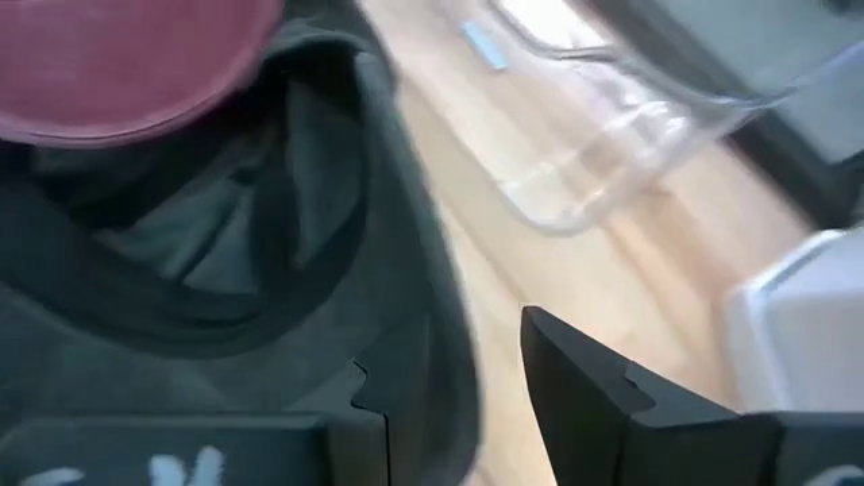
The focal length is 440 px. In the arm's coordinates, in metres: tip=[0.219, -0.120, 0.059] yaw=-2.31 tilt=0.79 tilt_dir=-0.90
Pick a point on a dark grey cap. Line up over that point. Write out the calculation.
Dark grey cap: at (257, 272)
Spot straight below the gripper: (427, 366)
Gap right in the image ≈ -0.072 m
Gap up in the image ≈ 0.036 m
Image right, in the arm's axes = (cos(yaw), sin(yaw)) = (cos(-2.31), sin(-2.31)) = (-0.674, -0.739)
Image up, in the arm's axes = (-sin(yaw), cos(yaw)) = (0.739, -0.674)
Move = gap right · image right + gap up · image up = -0.072 · (-0.674, -0.739) + 0.036 · (0.739, -0.674) = (0.075, 0.029) m
New position = tip + move = (0.219, -0.120) + (0.075, 0.029) = (0.294, -0.091) m
Length of the move = √(0.075² + 0.029²) = 0.080 m
Lined up to begin with (within 0.02 m)? 0.080 ≥ 0.02, so no
